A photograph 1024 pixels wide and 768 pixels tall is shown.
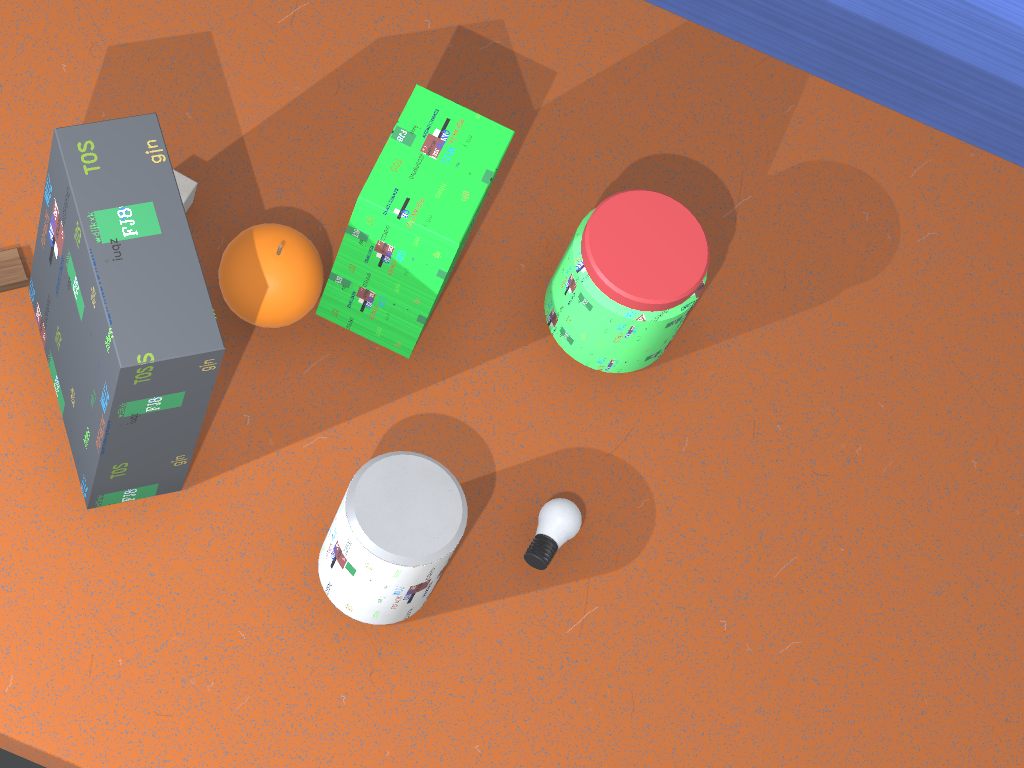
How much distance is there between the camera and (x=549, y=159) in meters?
1.943

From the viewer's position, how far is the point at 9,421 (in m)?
1.774

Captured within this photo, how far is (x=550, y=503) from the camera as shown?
1809 mm

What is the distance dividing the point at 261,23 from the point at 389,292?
0.256 meters

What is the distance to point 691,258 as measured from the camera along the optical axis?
181.3cm

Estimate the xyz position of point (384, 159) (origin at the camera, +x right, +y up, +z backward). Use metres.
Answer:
(-0.077, 0.136, -1.726)

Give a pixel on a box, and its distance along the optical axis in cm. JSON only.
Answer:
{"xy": [413, 220], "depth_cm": 171.2}

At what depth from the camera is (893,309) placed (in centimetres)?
195.4

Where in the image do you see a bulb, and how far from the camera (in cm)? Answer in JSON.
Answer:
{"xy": [553, 531], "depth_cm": 180.0}

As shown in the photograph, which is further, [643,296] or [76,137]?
[643,296]

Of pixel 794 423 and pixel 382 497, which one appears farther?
pixel 794 423

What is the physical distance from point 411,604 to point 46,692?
227 millimetres

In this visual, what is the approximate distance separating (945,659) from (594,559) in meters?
0.240

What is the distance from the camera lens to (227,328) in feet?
6.020

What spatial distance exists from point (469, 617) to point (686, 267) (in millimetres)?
262

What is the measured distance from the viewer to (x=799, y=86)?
2.015 meters

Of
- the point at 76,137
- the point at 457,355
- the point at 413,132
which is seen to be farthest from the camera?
the point at 457,355

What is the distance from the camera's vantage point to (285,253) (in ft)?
5.895

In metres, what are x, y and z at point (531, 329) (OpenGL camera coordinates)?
(0.013, 0.036, -1.885)
